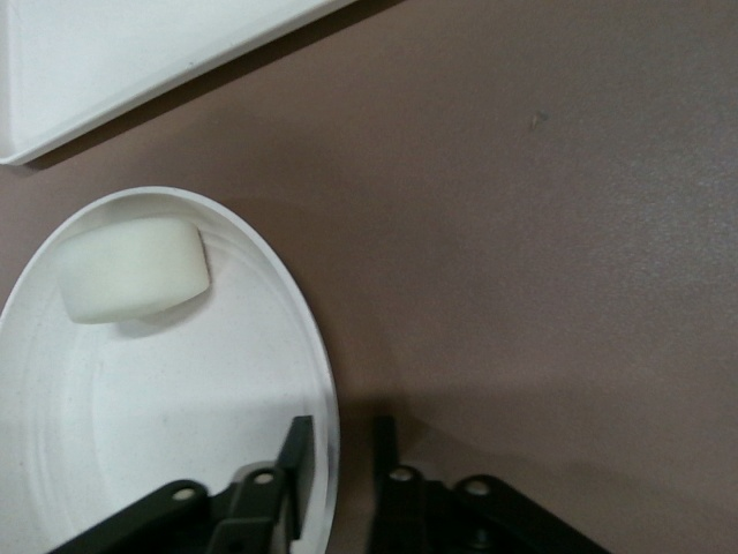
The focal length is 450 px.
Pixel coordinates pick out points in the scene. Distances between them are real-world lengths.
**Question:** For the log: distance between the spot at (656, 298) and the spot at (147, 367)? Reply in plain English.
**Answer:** The distance separating the spot at (656, 298) and the spot at (147, 367) is roughly 199 mm.

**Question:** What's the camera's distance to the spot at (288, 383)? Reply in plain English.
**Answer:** From the viewpoint of this photo, the spot at (288, 383) is 169 mm away.

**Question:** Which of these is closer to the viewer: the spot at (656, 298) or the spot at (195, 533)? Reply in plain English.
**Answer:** Of the spot at (656, 298) and the spot at (195, 533), the one in front from the camera's view is the spot at (195, 533).

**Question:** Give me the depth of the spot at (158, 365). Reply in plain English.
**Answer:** Relative to the camera, the spot at (158, 365) sits at a depth of 197 mm.

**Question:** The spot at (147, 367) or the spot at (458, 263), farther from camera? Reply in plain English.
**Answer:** Of the spot at (147, 367) and the spot at (458, 263), the one farther from the camera is the spot at (147, 367).

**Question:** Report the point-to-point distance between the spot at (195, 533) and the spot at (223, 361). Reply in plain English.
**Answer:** The spot at (195, 533) and the spot at (223, 361) are 85 mm apart.

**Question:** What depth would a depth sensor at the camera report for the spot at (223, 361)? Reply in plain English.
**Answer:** From the lens, the spot at (223, 361) is about 183 mm away.

